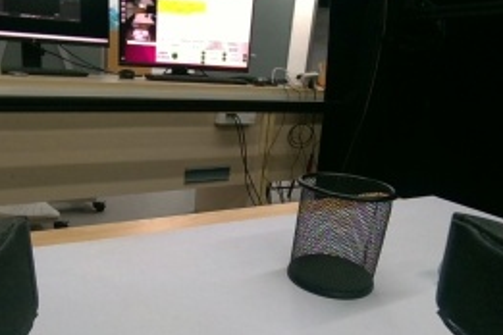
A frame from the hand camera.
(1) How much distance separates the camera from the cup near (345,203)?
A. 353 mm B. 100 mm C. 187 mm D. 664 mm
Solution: A.
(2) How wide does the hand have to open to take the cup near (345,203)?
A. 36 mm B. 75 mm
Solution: B.
